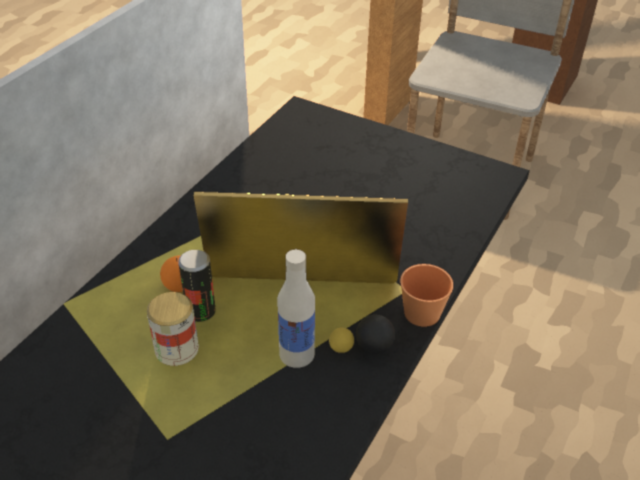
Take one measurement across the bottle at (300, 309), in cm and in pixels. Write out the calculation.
Real size ≈ 5.7 cm
Edge pixels: (278, 309), (314, 309)
Size in pixels = 314 - 278 = 36 px
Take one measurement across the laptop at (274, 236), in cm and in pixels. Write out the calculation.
Real size ≈ 35.6 cm
Edge pixels: (201, 234), (402, 241)
Size in pixels = √((402 - 201)² + (241 - 234)²) = 201 px
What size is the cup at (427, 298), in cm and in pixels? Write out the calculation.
Real size ≈ 10.9 cm
Edge pixels: (427, 264), (427, 325)
Size in pixels = 325 - 264 = 61 px
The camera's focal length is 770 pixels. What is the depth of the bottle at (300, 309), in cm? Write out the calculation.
Depth = focal length · real size / size in pixels = 770 · 5.7 / 36 = 121.9 cm
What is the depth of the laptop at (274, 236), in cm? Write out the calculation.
Depth = focal length · real size / size in pixels = 770 · 35.6 / 201 = 136.4 cm
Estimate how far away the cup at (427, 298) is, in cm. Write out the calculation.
Depth = focal length · real size / size in pixels = 770 · 10.9 / 61 = 137.6 cm
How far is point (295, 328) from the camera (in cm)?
123.3
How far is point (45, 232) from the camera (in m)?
1.521
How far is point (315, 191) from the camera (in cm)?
165.1
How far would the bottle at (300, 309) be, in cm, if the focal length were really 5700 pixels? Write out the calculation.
Depth = focal length · real size / size in pixels = 5700 · 5.7 / 36 = 902.5 cm
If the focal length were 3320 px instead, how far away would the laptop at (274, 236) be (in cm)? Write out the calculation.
Depth = focal length · real size / size in pixels = 3320 · 35.6 / 201 = 588.0 cm
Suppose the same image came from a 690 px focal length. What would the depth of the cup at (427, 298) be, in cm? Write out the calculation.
Depth = focal length · real size / size in pixels = 690 · 10.9 / 61 = 123.3 cm
